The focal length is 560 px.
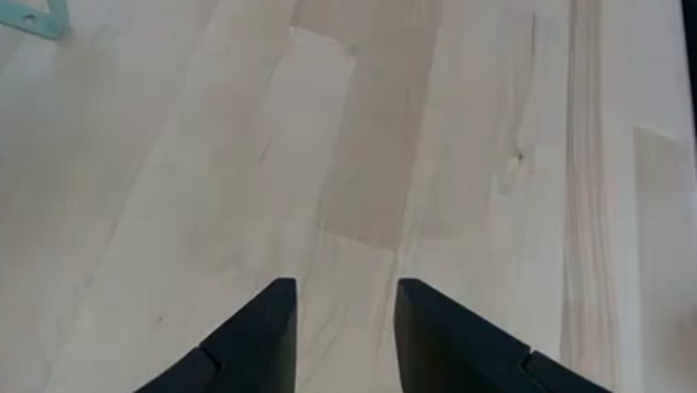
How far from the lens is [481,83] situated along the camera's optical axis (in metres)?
0.379

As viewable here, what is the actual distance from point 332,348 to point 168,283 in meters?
0.087

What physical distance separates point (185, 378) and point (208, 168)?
0.245 metres

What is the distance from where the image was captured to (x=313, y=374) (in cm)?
26.6

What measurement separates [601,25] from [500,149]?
156 mm

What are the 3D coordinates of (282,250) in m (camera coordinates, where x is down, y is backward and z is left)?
(0.028, -0.290, 0.035)

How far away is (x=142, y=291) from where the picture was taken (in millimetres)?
261

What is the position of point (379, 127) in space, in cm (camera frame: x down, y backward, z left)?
(-4.1, -34.1, -1.8)

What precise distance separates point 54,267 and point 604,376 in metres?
0.286

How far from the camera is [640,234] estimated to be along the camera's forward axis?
35.6 centimetres

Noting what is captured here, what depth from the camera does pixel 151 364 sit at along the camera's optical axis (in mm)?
248

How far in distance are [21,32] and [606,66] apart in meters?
0.387

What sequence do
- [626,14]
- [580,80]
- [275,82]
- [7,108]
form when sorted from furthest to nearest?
[626,14] > [580,80] > [275,82] > [7,108]

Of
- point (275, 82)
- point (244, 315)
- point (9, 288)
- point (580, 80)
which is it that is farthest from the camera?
point (580, 80)

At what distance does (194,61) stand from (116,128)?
0.065 meters

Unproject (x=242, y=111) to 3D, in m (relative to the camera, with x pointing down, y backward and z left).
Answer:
(-0.049, -0.321, 0.062)

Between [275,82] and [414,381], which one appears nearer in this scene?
[414,381]

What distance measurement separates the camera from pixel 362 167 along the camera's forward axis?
0.325 m

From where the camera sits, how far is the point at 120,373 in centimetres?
24.2

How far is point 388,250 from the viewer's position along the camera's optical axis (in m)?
0.306

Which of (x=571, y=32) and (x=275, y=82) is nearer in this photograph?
(x=275, y=82)

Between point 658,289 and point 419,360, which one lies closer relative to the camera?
point 419,360

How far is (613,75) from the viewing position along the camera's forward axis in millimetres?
414
